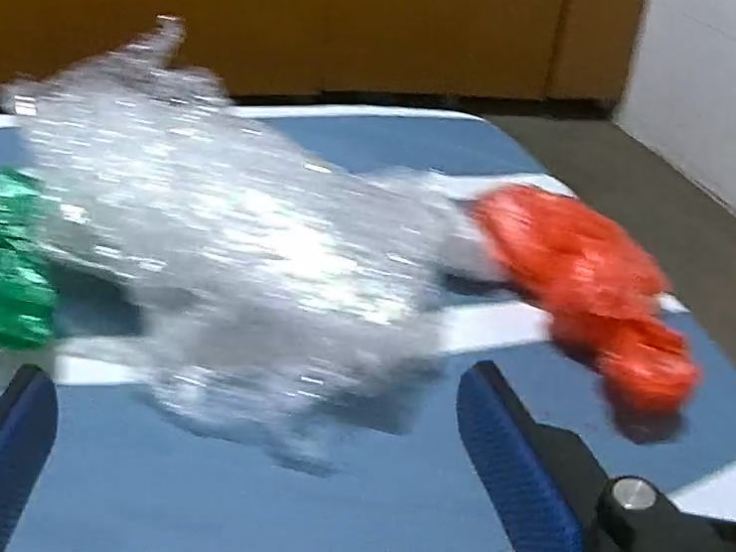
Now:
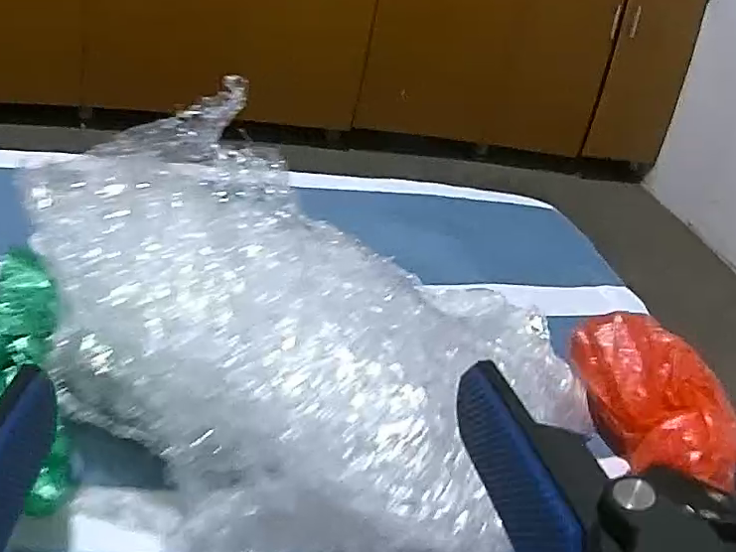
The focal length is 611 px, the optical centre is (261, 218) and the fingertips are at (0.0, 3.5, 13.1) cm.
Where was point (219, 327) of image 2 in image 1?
[166, 186]
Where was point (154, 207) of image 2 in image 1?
[108, 108]
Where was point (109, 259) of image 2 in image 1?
[74, 143]
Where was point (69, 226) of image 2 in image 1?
[40, 123]
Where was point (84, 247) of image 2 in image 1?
[53, 135]
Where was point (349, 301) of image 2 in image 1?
[277, 172]
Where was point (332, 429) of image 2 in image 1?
[269, 263]
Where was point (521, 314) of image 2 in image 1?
[438, 191]
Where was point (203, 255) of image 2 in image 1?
[150, 138]
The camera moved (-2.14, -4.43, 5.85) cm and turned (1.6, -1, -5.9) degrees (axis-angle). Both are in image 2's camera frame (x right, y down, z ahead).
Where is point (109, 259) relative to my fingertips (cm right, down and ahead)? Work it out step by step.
In image 1: (74, 143)
Lens distortion: small
With the camera's turn undone = (74, 143) rotated by (-1.6, 1, 5.9) degrees = (94, 142)
Disparity in y = 142 - 259 = -117 px
Pixels from centre = 142 - 218 = -76 px
Depth = (focal length * move down - pixels from centre * move ahead) / disparity = (611 * (-4.43) - (-76) * 5.85) / (-117) = (-2706.73 - (-444.6)) / (-117) = -2262.13 / (-117) = 19.3 cm
Right of the camera = (x - centre x) * depth / focal length = (109 - 261) * 19.3 / 611 = -4.8 cm
Down from the camera = (y - centre y) * depth / focal length = (259 - 218) * 19.3 / 611 = 1.3 cm
From the fingertips = (right, down, depth) - fingertips = (-4.8, 1.3, 19.3) - (0.0, 3.5, 13.1) = (-4.8, -2.2, 6.2) cm
Between the fingers? no
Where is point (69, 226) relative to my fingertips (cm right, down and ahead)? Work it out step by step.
In image 1: (40, 123)
Lens distortion: too large to triangulate
Depth: about 19.0 cm
Right of the camera: about -6.2 cm
Down from the camera: about 0.3 cm
From the fingertips = (right, down, depth) - fingertips = (-6.2, 0.3, 19.0) - (0.0, 3.5, 13.1) = (-6.2, -3.2, 5.9) cm
Between the fingers? no
